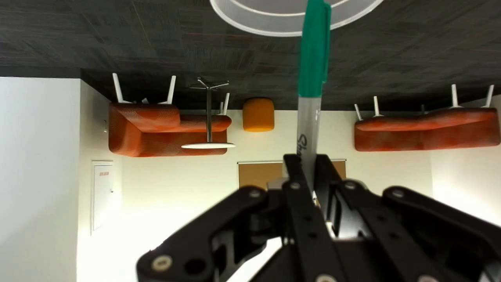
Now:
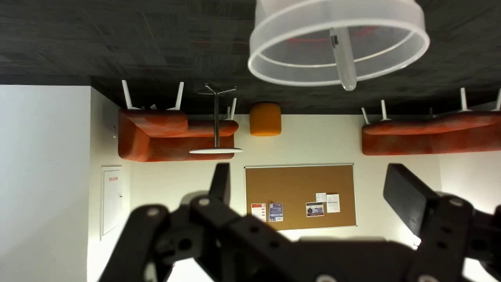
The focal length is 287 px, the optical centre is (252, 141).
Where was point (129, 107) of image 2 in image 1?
[120, 101]
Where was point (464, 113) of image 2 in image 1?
[455, 109]
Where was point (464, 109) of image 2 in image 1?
[455, 105]
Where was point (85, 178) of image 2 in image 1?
[74, 172]
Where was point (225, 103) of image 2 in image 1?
[218, 98]
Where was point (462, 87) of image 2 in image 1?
[453, 83]
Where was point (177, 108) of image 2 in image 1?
[169, 102]
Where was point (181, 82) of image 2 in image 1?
[173, 76]
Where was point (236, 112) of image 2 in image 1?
[229, 108]
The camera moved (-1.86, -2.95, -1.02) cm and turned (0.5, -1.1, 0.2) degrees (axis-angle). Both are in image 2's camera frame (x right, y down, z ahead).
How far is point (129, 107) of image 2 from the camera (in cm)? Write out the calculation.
In image 1: (120, 101)
Lens distortion: small
Corrected for the turn = (120, 101) rotated by (-0.5, 1.1, -0.2) degrees = (127, 104)
Disparity in y = 104 - 107 = -3 px, too small to triangulate
Depth by eye ~ 311.8 cm
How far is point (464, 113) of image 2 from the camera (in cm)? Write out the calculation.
In image 1: (455, 109)
Lens distortion: small
Corrected for the turn = (455, 109) rotated by (-0.5, 1.1, -0.2) degrees = (463, 110)
Disparity in y = 110 - 113 = -3 px, too small to triangulate
Depth by eye ~ 397.1 cm
